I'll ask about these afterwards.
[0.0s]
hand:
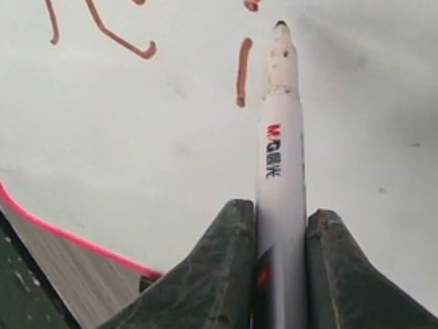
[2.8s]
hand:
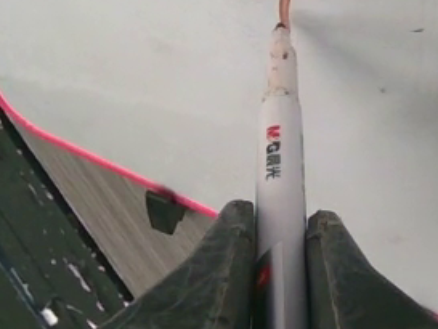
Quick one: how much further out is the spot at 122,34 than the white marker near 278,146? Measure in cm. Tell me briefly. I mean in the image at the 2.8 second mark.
Depth difference is 10.0 cm.
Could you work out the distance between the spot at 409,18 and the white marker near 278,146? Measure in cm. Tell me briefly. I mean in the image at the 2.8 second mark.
My estimate is 4.6 cm.
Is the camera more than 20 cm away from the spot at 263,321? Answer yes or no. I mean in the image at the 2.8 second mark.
no
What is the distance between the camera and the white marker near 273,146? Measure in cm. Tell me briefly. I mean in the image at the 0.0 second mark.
The camera is 14.8 cm from the white marker near 273,146.
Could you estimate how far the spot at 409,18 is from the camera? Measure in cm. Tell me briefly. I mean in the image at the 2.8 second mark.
15.9 cm.
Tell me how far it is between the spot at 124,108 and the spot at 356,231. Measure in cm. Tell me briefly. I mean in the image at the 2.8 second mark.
Somewhere around 11.2 cm.
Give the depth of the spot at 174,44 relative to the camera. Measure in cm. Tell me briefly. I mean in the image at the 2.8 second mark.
23.3 cm or so.
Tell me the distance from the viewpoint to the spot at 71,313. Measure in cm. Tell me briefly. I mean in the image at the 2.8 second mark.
44.4 cm.
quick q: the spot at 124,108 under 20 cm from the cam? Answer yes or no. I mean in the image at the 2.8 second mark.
no
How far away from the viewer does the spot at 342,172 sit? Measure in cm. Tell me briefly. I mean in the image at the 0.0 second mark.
That's 23.3 cm.
